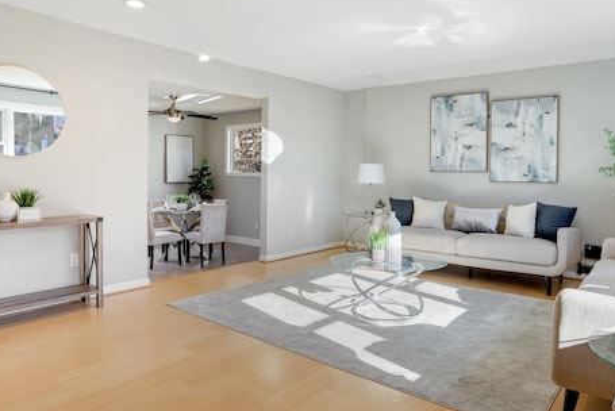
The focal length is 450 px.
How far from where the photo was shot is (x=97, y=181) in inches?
168

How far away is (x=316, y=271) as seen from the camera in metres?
5.48

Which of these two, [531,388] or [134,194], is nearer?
[531,388]

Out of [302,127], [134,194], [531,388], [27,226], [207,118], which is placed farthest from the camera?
[207,118]

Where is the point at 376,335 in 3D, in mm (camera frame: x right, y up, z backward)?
(511, -956, -3369)

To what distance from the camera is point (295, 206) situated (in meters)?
6.41

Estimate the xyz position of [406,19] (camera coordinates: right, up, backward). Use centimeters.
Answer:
(85, 160, -377)

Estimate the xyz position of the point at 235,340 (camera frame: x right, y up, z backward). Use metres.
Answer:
(-0.51, -0.96, -3.33)

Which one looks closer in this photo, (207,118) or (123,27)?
(123,27)

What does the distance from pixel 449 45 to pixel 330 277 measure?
2.80 m

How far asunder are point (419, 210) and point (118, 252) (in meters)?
3.57

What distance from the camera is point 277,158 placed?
6.06 meters

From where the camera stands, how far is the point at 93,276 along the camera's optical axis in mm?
4307

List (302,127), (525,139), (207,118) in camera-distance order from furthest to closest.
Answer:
1. (207,118)
2. (302,127)
3. (525,139)

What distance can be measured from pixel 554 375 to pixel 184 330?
248cm

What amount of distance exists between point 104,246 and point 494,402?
3.58 meters

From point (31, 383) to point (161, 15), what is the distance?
2.85 m

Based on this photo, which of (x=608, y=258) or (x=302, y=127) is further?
(x=302, y=127)

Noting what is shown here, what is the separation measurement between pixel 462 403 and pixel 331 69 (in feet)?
14.1

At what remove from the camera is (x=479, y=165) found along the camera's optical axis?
5.81 meters

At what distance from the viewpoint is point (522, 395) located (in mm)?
2523

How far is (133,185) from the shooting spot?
15.0ft

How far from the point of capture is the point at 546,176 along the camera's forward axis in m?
5.29
